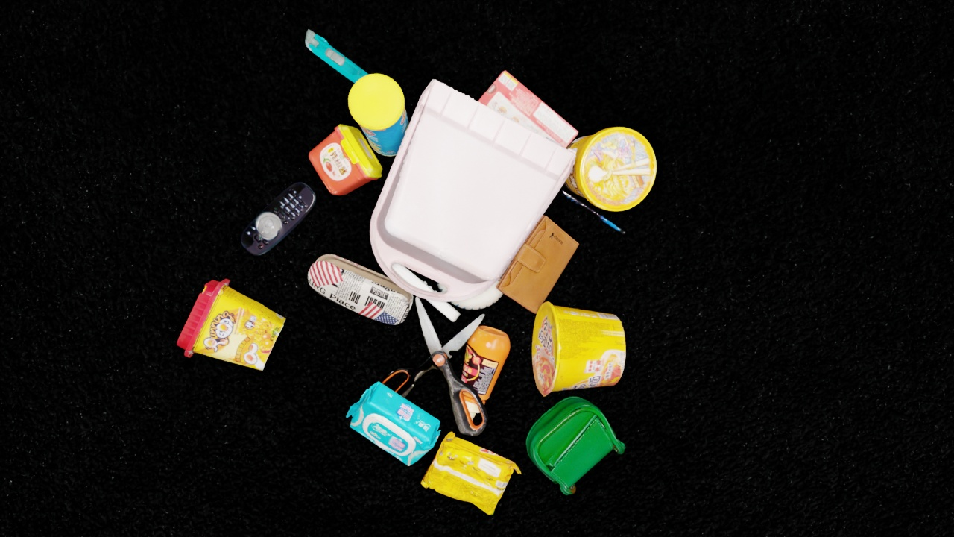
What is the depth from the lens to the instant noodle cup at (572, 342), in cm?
102.4
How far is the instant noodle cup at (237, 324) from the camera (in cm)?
101.7
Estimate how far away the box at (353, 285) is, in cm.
103.3
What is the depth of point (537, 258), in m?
1.026
